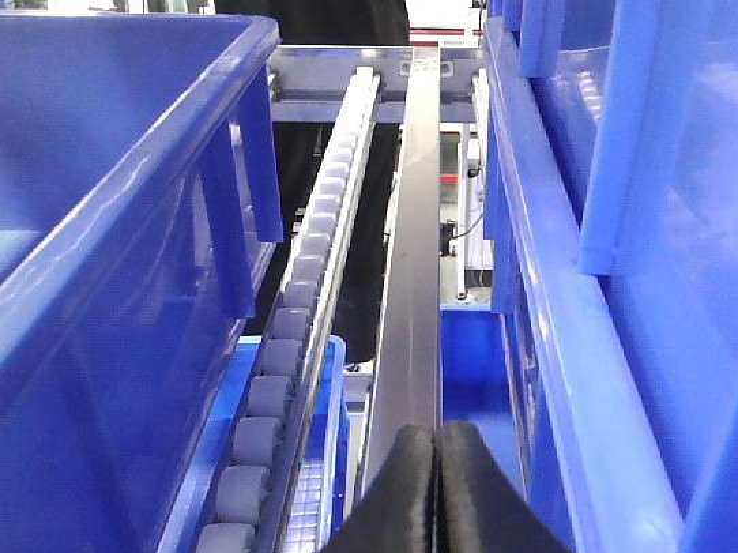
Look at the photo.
[request] How big is the gap between the gripper tips and the blue bin at (134, 232)? No need to be exact.
[reply] The distance separating the blue bin at (134, 232) from the fingertips is 166 millimeters.
